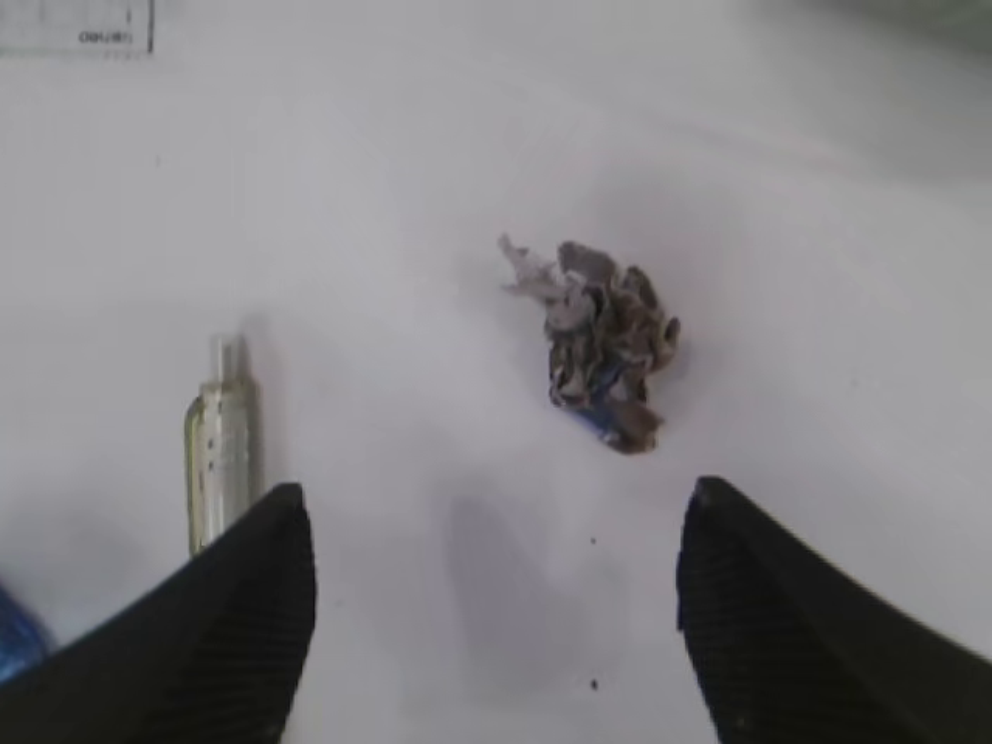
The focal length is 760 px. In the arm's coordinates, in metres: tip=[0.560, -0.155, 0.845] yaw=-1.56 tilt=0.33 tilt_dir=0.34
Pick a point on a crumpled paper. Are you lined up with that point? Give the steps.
Crumpled paper: pixel (603, 340)
Where the gripper would land: (514, 422)
Gap right in the image: about 0.019 m
Gap up in the image: about 0.022 m
Image right, in the arm's axes = (cos(yaw), sin(yaw)) = (cos(-1.56), sin(-1.56)) = (0.011, -1.000)
Image up, in the arm's axes = (-sin(yaw), cos(yaw)) = (1.000, 0.011)
Move = gap right * image right + gap up * image up = 0.019 * (0.011, -1.000) + 0.022 * (1.000, 0.011) = (0.022, -0.019) m
New position = tip + move = (0.560, -0.155) + (0.022, -0.019) = (0.582, -0.174) m
Distance to move = sqrt(0.022^2 + (-0.019)^2) = 0.029 m
Lined up (within 0.02 m)? 0.029 >= 0.02, so no
